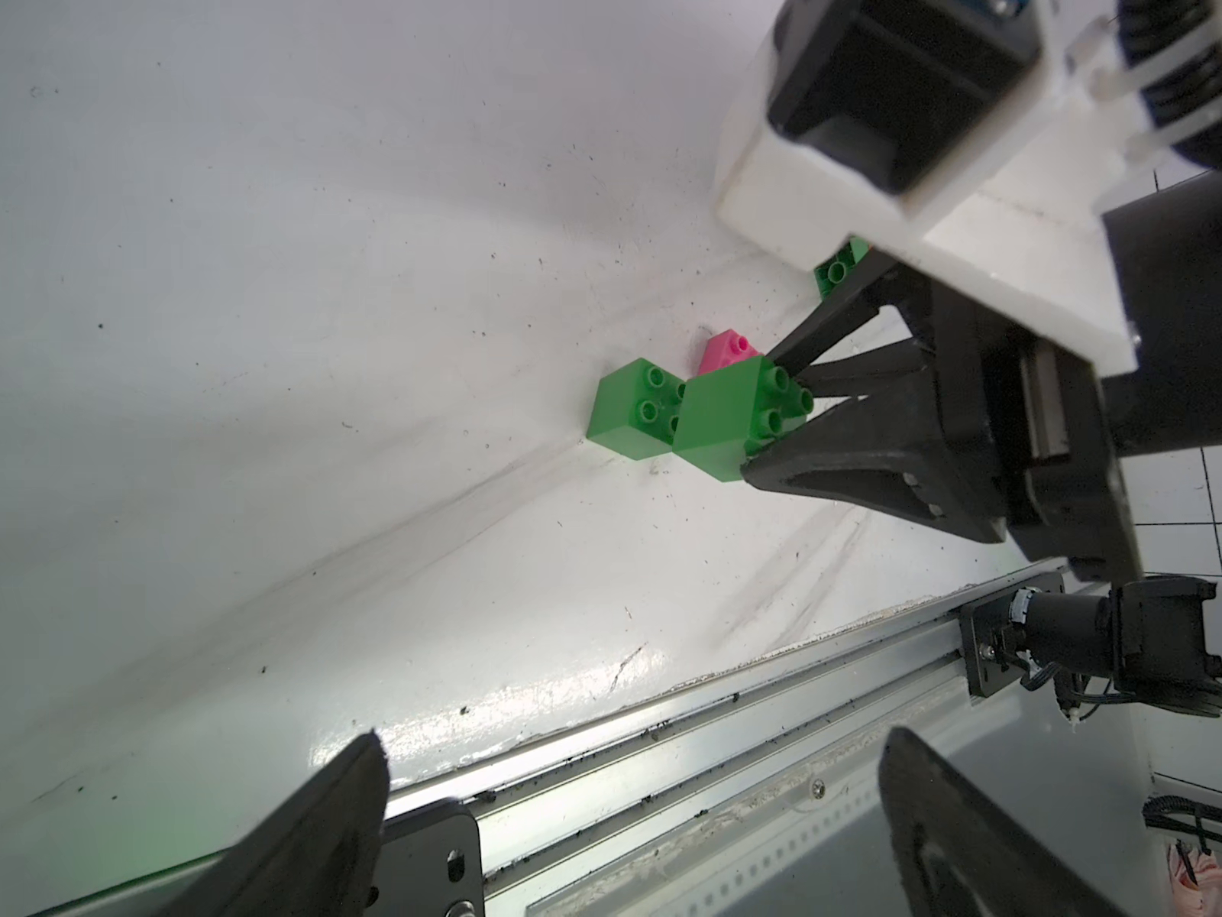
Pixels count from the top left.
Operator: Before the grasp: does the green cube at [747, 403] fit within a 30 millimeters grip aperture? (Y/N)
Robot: N
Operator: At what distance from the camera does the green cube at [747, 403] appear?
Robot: 181 millimeters
